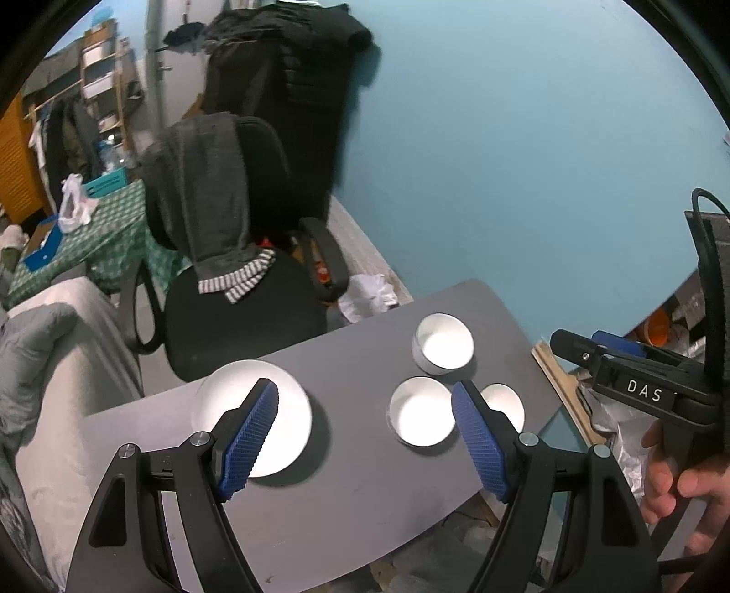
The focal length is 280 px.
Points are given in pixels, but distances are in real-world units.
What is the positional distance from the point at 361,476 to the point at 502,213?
21.96 inches

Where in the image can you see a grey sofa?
(59, 365)

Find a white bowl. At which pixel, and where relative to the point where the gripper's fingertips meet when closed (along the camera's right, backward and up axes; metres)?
(444, 343), offset (0.147, -0.364, -0.033)

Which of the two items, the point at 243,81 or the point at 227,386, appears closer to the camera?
the point at 227,386

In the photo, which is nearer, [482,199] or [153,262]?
[482,199]

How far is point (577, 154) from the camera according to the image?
32.0 centimetres

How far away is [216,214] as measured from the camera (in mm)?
657

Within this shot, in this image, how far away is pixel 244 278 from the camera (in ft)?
2.402

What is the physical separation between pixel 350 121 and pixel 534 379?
37.93 inches

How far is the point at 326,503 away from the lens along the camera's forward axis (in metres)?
0.318

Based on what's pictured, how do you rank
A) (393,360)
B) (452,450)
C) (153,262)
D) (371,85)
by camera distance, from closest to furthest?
(452,450) → (393,360) → (371,85) → (153,262)

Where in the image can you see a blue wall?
[502,137]

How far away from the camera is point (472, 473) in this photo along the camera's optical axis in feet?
1.230

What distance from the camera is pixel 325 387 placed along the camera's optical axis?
1.371 ft

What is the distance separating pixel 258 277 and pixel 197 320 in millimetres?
211

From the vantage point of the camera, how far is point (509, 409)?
41.3cm

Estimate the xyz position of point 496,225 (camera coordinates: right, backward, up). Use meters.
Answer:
(0.288, -0.542, 0.178)

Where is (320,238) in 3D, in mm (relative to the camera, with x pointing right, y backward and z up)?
(-109, -682, 172)

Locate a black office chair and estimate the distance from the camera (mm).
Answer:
[255, 327], 679 mm

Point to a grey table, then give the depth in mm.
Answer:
(356, 365), 450 mm

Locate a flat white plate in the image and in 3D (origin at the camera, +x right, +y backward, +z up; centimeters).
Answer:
(292, 415), at (-10.1, -36.7, -15.4)

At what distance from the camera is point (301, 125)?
78.4 centimetres

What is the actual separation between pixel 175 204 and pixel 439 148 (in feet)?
2.245
